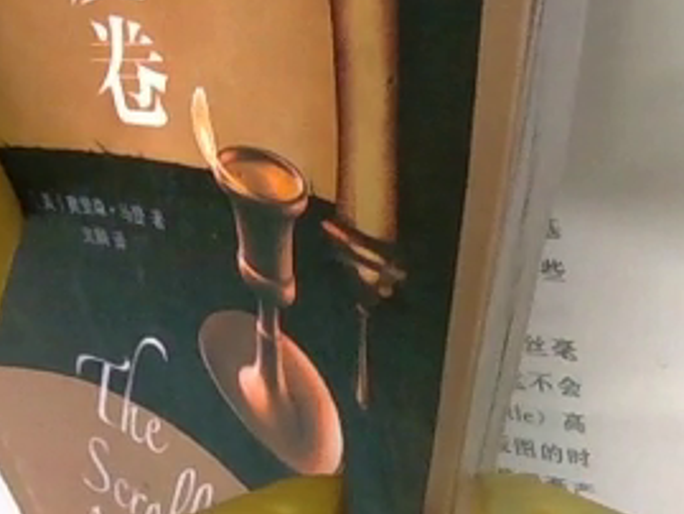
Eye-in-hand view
> Who's farther from the camera here, the point at [441, 243] or the point at [265, 286]?
A. the point at [265, 286] B. the point at [441, 243]
A
> How far is the point at [334, 209] from me, looking through this camera?
A. 13 centimetres B. 7 centimetres
A
> What's the camera's distance to the point at [392, 367]?
A. 13 centimetres B. 24 centimetres C. 43 centimetres
A
> So which is further, the point at [273, 382] or the point at [598, 189]?
A. the point at [273, 382] B. the point at [598, 189]
A
> How far from the camera would you say the point at [230, 268] is?
A. 14 centimetres B. 21 centimetres
A
